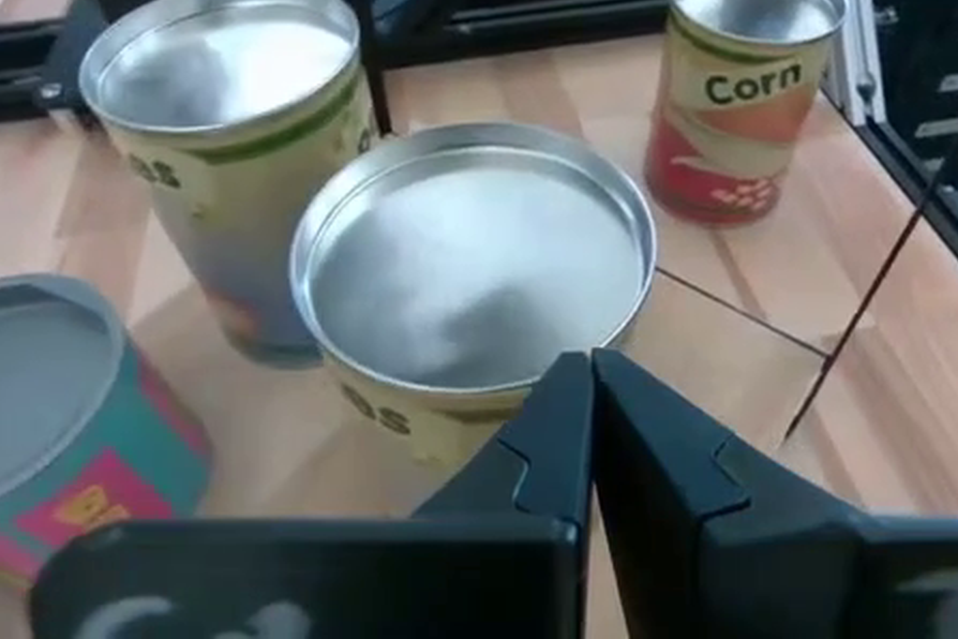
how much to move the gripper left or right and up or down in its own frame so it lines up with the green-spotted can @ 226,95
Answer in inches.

To center the green-spotted can @ 226,95 on the tool axis, the gripper moves 3.0 inches to the left and 1.5 inches up.

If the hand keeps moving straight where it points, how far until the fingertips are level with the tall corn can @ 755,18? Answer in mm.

The along-axis distance from the fingertips to the tall corn can @ 755,18 works out to 156 millimeters.

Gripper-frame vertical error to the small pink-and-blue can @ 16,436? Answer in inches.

For the arm to point straight at the small pink-and-blue can @ 16,436, its up/down shift in the end effector's frame is 1.1 inches down.

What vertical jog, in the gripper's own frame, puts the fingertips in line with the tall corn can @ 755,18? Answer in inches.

The gripper's vertical error to the tall corn can @ 755,18, expressed in its own frame, is 2.1 inches up.

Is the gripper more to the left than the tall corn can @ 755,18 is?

Yes.

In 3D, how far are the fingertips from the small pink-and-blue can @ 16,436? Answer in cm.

The distance separating the small pink-and-blue can @ 16,436 from the fingertips is 12.3 centimeters.

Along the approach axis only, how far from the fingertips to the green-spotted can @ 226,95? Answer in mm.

The gripper's remaining advance to be level with the green-spotted can @ 226,95 is 59 millimeters.

